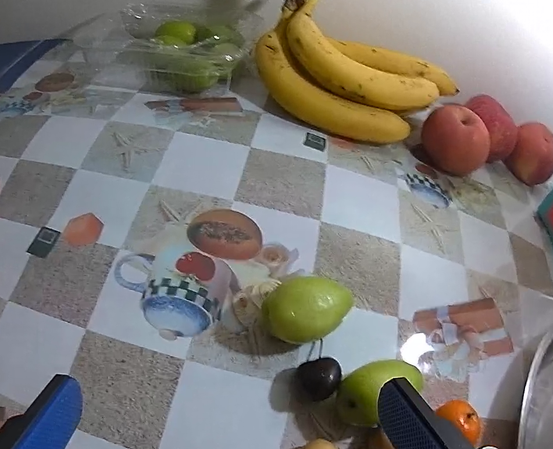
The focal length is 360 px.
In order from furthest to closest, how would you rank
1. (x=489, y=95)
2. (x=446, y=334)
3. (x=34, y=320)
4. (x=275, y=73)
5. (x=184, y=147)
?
(x=489, y=95) > (x=275, y=73) > (x=184, y=147) > (x=446, y=334) > (x=34, y=320)

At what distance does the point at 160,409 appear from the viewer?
174mm

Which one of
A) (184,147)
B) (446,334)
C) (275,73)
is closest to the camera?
(446,334)

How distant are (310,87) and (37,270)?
28.0 cm

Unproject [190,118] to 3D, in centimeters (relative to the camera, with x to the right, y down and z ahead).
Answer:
(-7.7, -10.0, 31.6)

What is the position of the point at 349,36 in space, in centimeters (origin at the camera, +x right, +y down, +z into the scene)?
(9.4, -23.0, 38.8)

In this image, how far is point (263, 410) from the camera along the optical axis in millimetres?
186

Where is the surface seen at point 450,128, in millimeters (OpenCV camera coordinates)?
(171, -98, 313)

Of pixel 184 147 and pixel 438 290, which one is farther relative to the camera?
pixel 184 147

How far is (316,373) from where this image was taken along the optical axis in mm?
185

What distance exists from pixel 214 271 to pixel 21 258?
0.471 ft

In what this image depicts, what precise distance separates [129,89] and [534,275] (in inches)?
17.94

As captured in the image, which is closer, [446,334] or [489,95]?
[446,334]

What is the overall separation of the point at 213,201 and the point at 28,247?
0.145 m

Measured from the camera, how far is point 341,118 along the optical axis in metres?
0.321

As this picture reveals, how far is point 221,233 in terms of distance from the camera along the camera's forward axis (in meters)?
0.251

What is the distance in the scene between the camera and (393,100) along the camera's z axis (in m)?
0.313

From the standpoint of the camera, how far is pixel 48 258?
0.704 feet

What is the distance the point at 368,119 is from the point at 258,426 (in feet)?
0.896

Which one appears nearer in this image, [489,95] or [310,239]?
[310,239]

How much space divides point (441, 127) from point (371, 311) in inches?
7.92

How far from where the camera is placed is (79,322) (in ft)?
0.637

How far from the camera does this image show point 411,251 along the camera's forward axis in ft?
0.886
